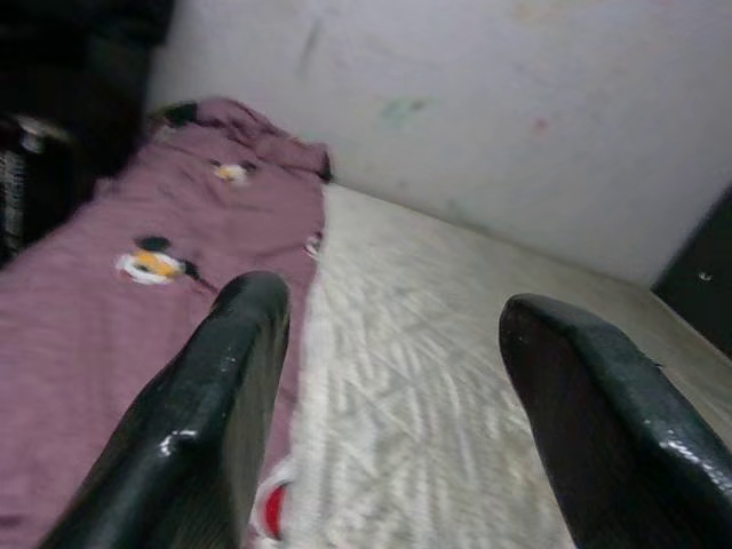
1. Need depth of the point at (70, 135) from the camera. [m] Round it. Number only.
0.98
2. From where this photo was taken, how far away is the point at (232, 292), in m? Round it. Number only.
0.09
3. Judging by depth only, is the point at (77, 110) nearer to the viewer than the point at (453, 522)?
no
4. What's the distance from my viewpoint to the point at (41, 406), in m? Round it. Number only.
0.45
